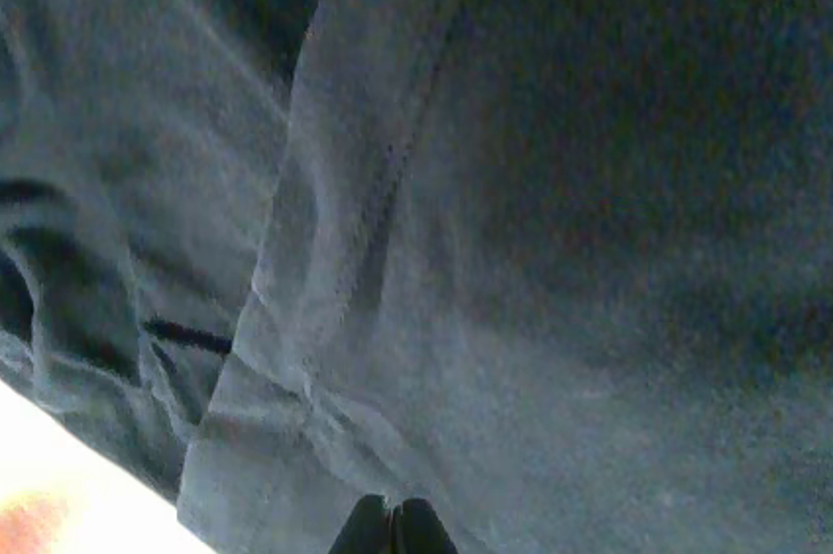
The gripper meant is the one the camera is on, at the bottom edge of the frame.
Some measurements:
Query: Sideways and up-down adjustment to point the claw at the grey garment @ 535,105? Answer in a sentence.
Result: I'd say 2.2cm to the right and 5.7cm up.
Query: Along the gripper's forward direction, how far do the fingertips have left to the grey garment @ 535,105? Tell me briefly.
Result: 3.0cm more.
